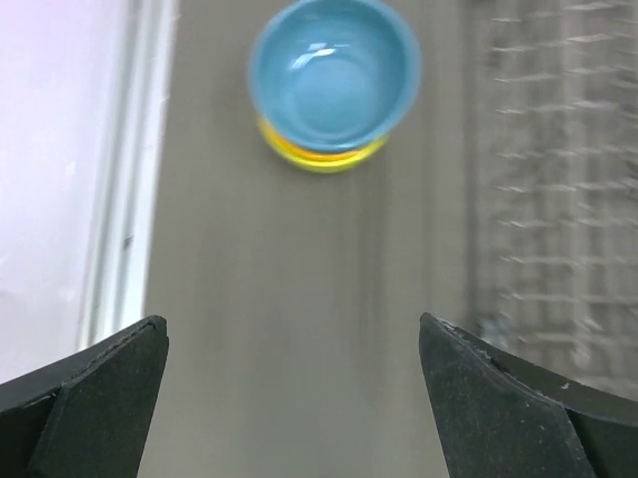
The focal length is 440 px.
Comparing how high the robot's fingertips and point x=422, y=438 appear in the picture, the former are higher.
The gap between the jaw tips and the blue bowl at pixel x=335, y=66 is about 26.2 centimetres.
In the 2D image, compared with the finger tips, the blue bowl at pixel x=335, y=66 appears higher.
